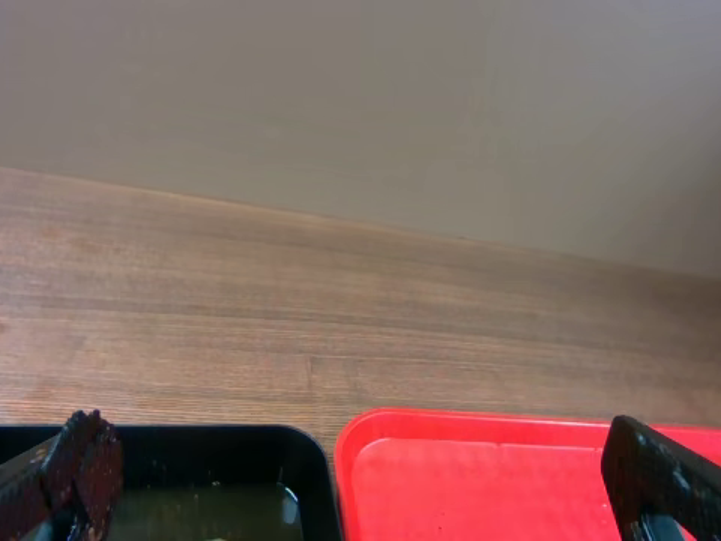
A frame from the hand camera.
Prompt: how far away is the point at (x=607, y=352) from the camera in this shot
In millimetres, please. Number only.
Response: 509

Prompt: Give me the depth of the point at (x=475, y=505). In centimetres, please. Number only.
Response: 29.8

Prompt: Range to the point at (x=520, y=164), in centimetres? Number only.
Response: 64.3

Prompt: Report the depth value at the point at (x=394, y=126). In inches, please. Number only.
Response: 23.1

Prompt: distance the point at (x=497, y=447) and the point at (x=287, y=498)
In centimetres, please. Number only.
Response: 15.7

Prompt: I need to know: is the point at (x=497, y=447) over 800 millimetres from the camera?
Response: no

